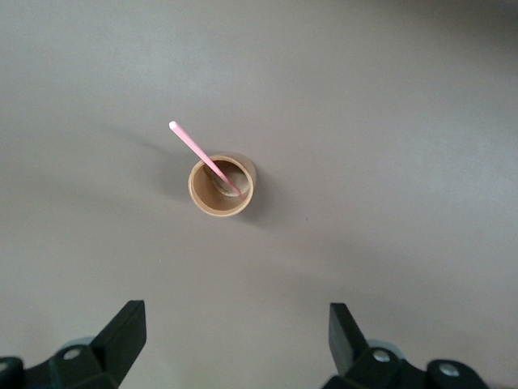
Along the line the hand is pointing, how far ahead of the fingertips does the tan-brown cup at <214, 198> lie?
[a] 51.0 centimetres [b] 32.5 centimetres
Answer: b
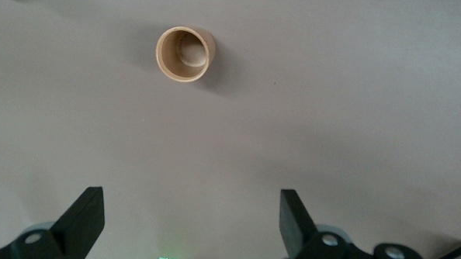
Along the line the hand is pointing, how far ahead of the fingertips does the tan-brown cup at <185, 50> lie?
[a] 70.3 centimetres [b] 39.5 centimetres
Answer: b
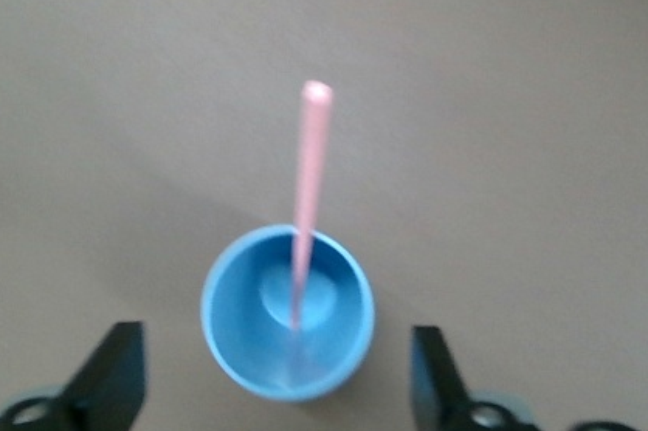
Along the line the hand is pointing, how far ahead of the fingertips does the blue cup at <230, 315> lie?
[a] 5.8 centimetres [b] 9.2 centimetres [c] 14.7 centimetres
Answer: c
